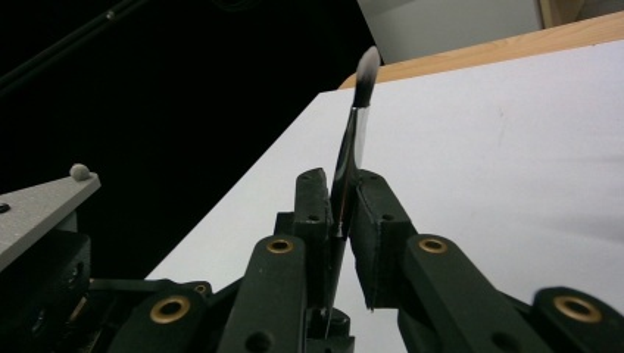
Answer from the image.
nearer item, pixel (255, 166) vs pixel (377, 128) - pixel (377, 128)
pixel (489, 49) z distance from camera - 435 millimetres
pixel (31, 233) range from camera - 89 millimetres
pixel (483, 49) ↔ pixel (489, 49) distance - 11 millimetres
